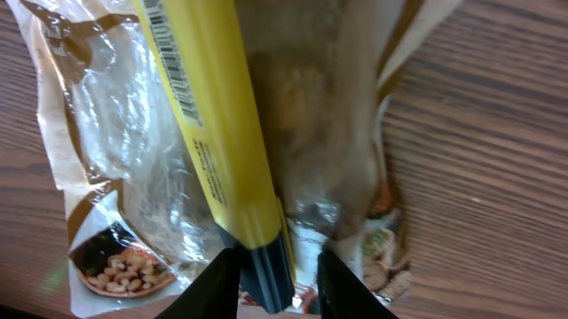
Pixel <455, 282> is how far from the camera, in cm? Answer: 13.7 centimeters, roughly.
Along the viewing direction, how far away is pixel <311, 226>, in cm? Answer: Maybe 10.0 centimeters.
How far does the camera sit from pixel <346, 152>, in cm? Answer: Approximately 9.6 centimeters.
